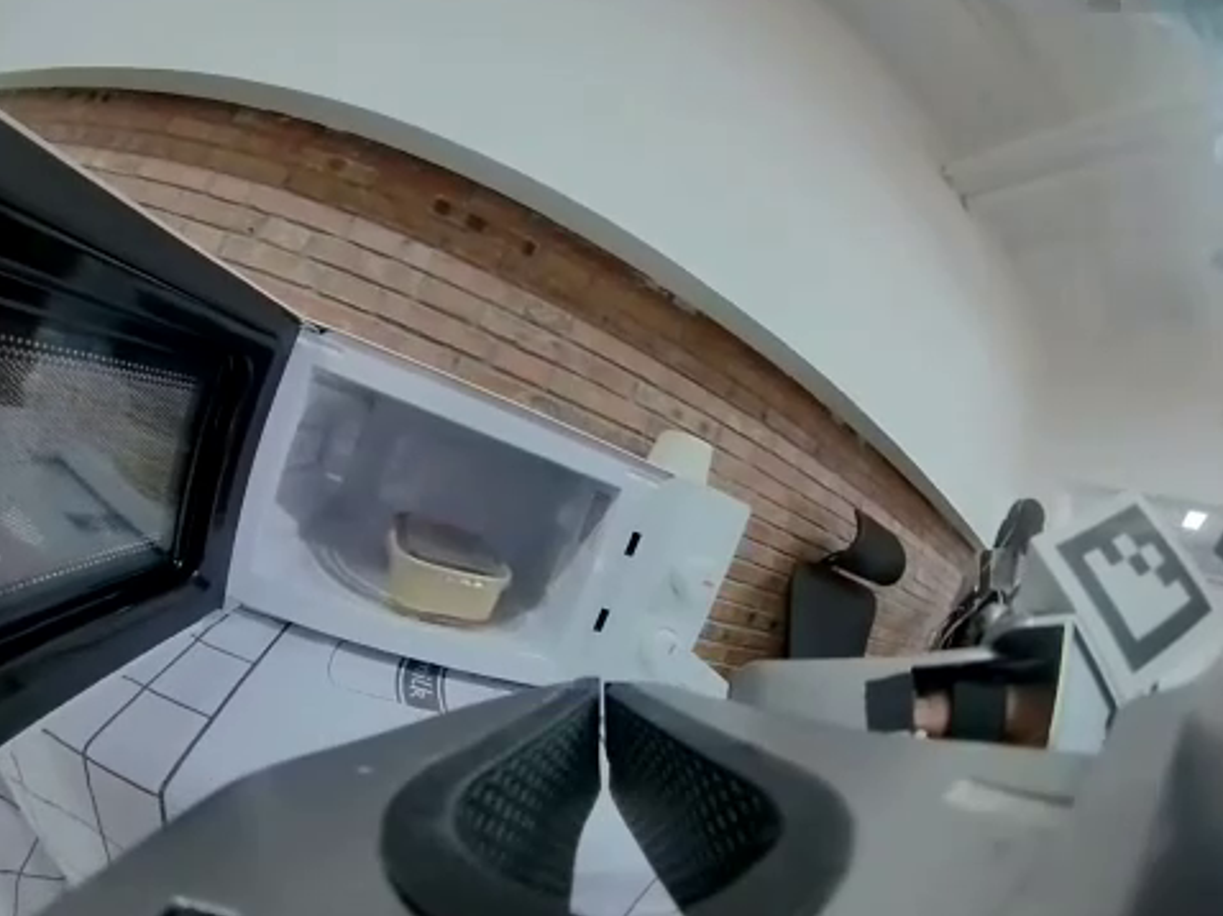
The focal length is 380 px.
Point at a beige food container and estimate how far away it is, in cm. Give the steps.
Location: (451, 576)
Edges: (387, 555), (502, 591)
Apparent span = sqrt((502 - 387)**2 + (591 - 555)**2) = 121 px
Physical span ~ 10.7 cm
Distance from the camera = focal length * physical span / apparent span = 380 * 10.7 / 121 = 33.6 cm
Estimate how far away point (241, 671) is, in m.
0.211
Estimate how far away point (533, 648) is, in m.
0.358
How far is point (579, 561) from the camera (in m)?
0.380
